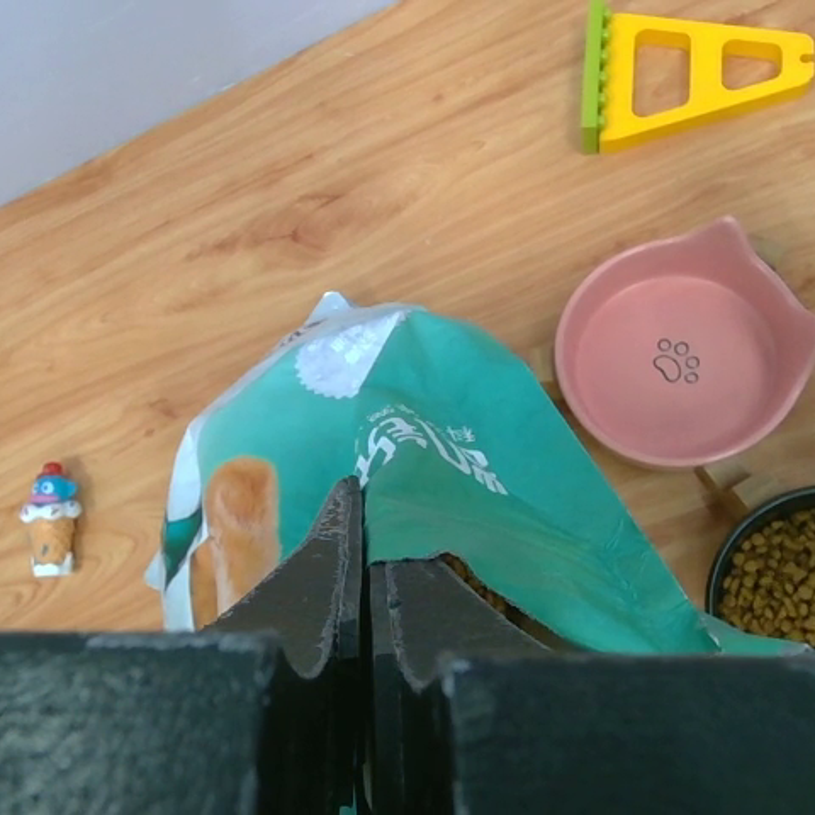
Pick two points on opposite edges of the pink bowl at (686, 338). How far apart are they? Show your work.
True size: about 12.4 cm
Edge pixels: (606, 262), (759, 437)
Size in the image = sqrt((759 - 606)^2 + (437 - 262)^2) = 232 px
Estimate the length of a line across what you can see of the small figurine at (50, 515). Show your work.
True size: about 8.0 cm
Edge pixels: (50, 462), (50, 576)
Size in the image = 576 - 462 = 114 px
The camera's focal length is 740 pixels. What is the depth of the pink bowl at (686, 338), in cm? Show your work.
Depth = focal length * true size / size in the image = 740 * 12.4 / 232 = 39.6 cm
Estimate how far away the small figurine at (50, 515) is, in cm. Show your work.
Depth = focal length * true size / size in the image = 740 * 8.0 / 114 = 51.9 cm
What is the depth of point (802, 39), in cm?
44.4
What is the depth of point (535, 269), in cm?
47.8
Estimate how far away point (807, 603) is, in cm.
35.1
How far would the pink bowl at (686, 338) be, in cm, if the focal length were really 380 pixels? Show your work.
Depth = focal length * true size / size in the image = 380 * 12.4 / 232 = 20.3 cm
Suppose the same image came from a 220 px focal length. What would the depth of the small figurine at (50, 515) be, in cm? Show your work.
Depth = focal length * true size / size in the image = 220 * 8.0 / 114 = 15.4 cm
